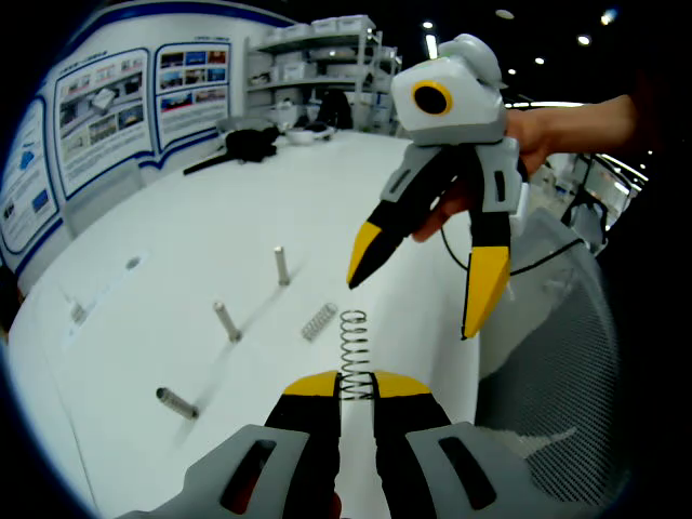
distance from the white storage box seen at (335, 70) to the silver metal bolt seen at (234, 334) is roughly 425.6 cm
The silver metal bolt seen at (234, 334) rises 5.8 cm from the tabletop.
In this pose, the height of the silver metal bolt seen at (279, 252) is 5.3 cm.
